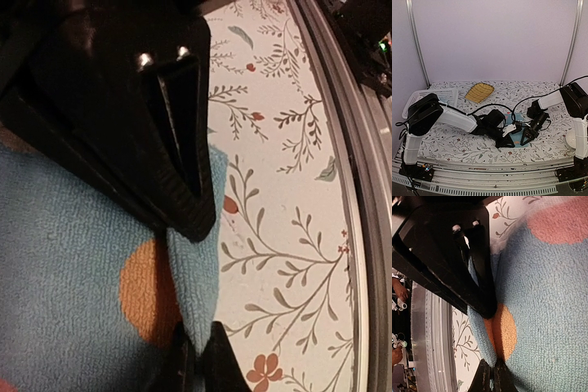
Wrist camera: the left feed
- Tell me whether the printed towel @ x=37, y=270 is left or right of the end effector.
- left
